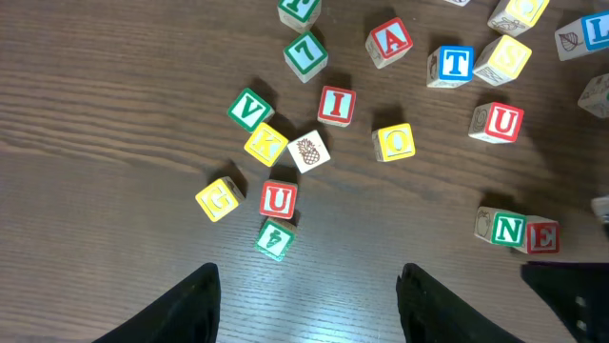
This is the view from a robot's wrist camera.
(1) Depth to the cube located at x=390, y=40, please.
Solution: Looking through the camera, the cube located at x=390, y=40 is about 27.3 cm away.
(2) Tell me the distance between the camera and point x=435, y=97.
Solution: The camera depth at point x=435, y=97 is 30.4 cm.
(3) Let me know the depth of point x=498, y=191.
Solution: The picture puts point x=498, y=191 at a depth of 30.8 cm.
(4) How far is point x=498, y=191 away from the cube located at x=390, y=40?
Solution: Straight-line distance, point x=498, y=191 to the cube located at x=390, y=40: 18.3 cm.
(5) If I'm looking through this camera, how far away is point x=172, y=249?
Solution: As far as I can tell, point x=172, y=249 is 31.6 cm from the camera.
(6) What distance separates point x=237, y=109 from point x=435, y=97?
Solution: Straight-line distance, point x=237, y=109 to point x=435, y=97: 19.2 cm.
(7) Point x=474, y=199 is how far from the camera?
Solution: From the viewpoint of this photo, point x=474, y=199 is 30.9 cm away.
